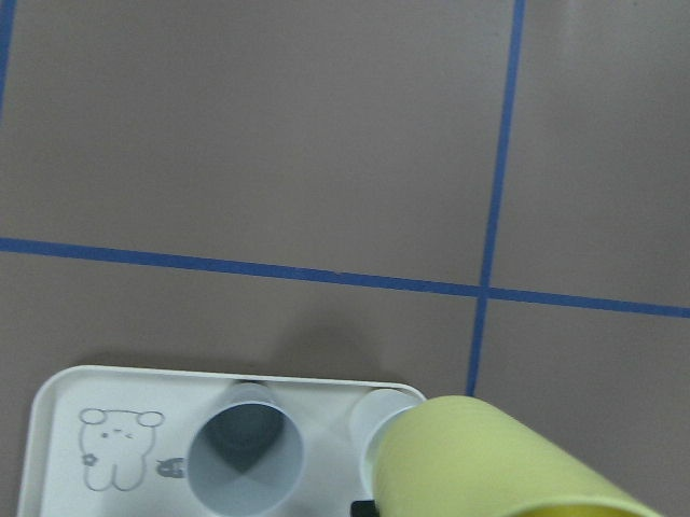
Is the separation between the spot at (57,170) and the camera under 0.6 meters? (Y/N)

Y

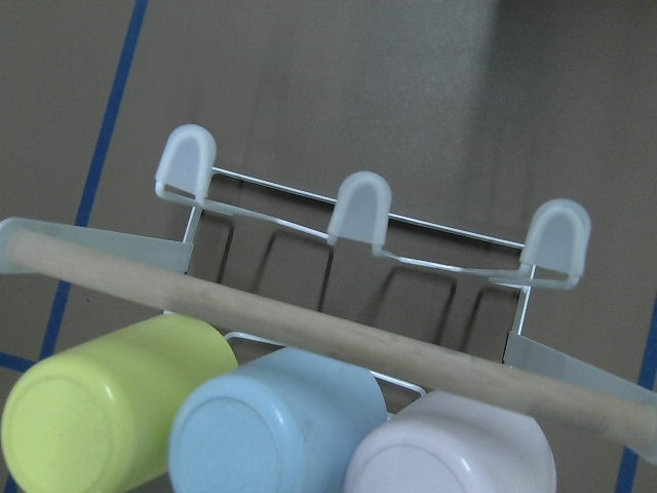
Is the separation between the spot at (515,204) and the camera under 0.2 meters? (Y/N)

N

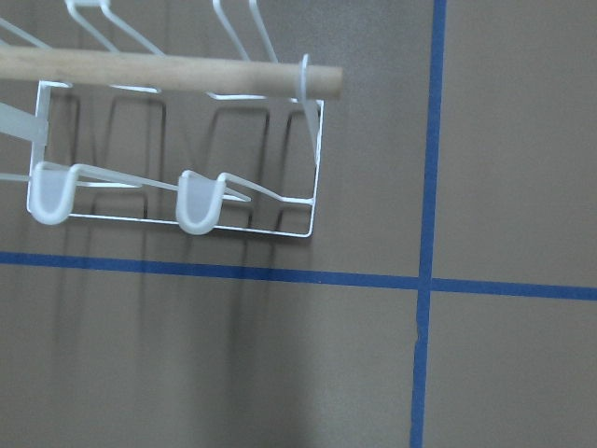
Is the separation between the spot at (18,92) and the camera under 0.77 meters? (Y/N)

Y

